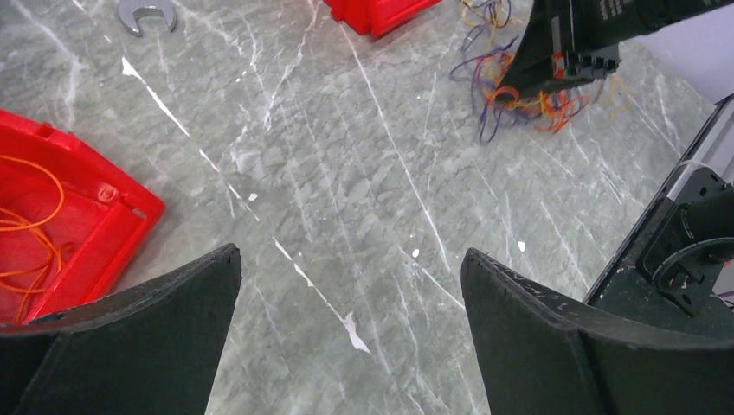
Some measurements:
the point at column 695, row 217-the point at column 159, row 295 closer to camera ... The point at column 159, row 295
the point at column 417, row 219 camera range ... 332 mm
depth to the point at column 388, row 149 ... 355 mm
